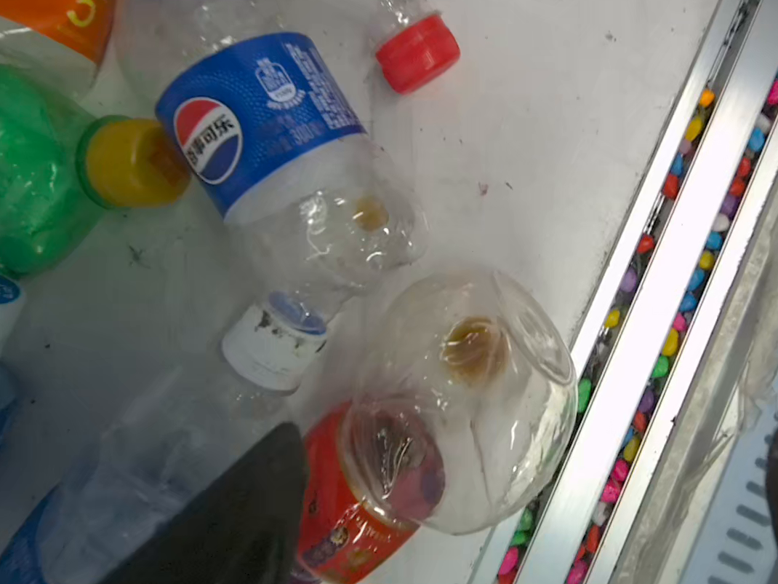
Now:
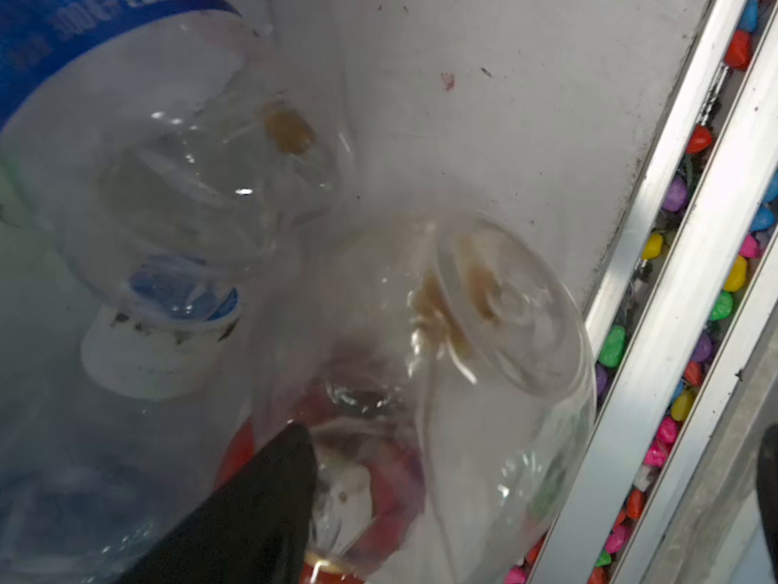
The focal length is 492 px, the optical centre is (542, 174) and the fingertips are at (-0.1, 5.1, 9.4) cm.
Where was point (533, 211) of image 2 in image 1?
[531, 283]
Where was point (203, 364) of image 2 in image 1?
[302, 368]
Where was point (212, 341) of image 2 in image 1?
[313, 351]
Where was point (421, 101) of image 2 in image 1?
[463, 200]
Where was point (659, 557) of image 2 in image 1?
out of view
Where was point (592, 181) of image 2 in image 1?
[572, 265]
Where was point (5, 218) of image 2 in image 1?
[141, 260]
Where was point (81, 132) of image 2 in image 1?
[284, 197]
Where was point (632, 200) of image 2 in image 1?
[599, 281]
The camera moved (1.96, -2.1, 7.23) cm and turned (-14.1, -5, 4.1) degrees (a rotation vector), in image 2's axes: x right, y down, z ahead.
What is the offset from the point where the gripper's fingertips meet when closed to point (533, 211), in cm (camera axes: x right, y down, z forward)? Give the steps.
Same point in image 1: (531, 283)
Lens distortion: small, but non-square pixels can throw off triangulation
Depth by eye ~ 15.6 cm
Right of the camera = (x - centre x) * depth / focal length = (533 - 542) * 15.6 / 492 = -0.3 cm
Down from the camera = (y - centre y) * depth / focal length = (211 - 174) * 15.6 / 492 = 1.2 cm
Offset = (right, down, depth) - fingertips = (-0.3, 1.2, 15.6) - (-0.1, 5.1, 9.4) = (-0.2, -3.9, 6.2) cm
Between the fingers? no
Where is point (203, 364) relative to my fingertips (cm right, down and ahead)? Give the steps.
Same point in image 1: (302, 368)
Lens distortion: small
With the camera's turn undone = (302, 368) rotated by (14.1, 5, -4.1) degrees = (375, 247)
Shift in x = 375 - 203 = 172 px
Pixels from centre = 375 - 542 = -167 px
Depth = (focal length * move right - pixels from centre * move ahead) / shift = (492 * 1.96 - (-167) * 7.23) / 172 = (964.32 - (-1207.41)) / 172 = 2171.73 / 172 = 12.6 cm
Right of the camera ~ -8.7 cm
Down from the camera ~ 4.6 cm
Offset = (right, down, depth) - fingertips = (-8.7, 4.6, 12.6) - (-0.1, 5.1, 9.4) = (-8.6, -0.5, 3.2) cm
Between the fingers? no
